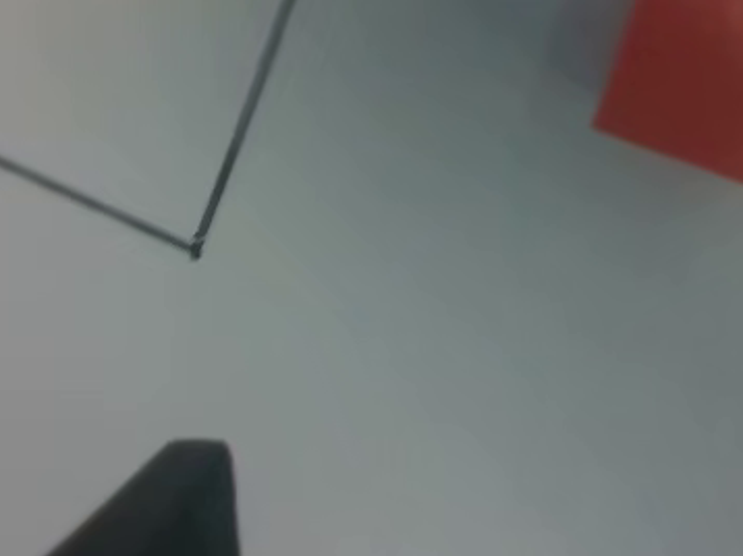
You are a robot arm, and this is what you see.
Operator: How much left-right adjustment before the fingers are lined up with the red block near column 721, row 57 in cm? Roughly is fine. Answer in JSON. Positive means left.
Robot: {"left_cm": -4}
Operator: How far does the hand have to reach forward to get level with the red block near column 721, row 57 in cm? Roughly is fine. Answer in JSON.
Robot: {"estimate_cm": 15}
